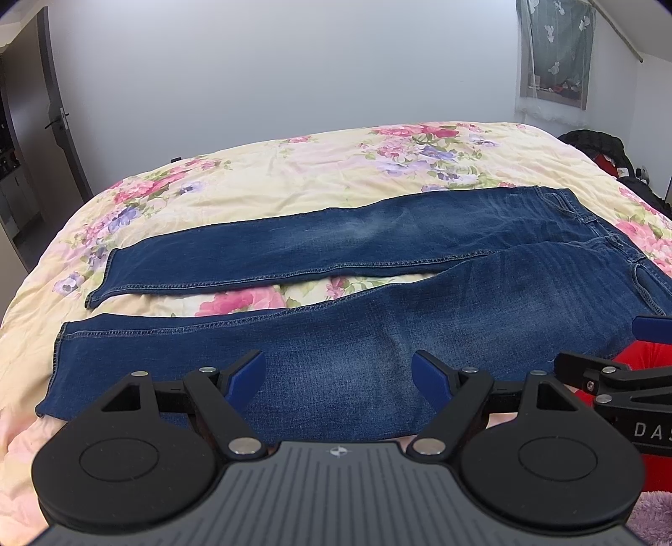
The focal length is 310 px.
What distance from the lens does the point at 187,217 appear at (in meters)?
0.572

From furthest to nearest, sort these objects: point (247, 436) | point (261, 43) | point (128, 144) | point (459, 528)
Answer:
point (128, 144) → point (261, 43) → point (247, 436) → point (459, 528)

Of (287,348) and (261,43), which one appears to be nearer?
(287,348)

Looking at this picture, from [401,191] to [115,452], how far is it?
0.612 metres

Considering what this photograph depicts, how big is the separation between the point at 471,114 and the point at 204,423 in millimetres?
2377

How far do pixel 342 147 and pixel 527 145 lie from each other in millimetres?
569

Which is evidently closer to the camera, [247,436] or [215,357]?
[247,436]

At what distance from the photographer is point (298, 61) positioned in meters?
1.562

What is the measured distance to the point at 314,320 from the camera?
0.353 metres

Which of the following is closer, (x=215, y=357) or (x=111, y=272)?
(x=215, y=357)

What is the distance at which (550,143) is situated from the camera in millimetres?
769

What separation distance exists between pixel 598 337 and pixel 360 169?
1.923ft

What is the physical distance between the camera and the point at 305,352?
32.7cm

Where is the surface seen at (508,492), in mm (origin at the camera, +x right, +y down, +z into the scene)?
(32, 40, 41)

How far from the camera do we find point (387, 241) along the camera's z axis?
47.8 centimetres

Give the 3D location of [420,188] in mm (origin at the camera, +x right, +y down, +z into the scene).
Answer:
(167, -182, 596)

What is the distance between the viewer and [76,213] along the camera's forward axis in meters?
0.692

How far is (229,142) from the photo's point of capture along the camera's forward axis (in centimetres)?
184.8

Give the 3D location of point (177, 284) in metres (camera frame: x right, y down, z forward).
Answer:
(-0.245, 0.009, 0.430)

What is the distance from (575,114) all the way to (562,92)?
0.838 feet

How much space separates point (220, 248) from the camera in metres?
0.495

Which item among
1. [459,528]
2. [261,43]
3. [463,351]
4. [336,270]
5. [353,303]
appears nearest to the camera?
[459,528]

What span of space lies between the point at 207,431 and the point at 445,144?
882mm
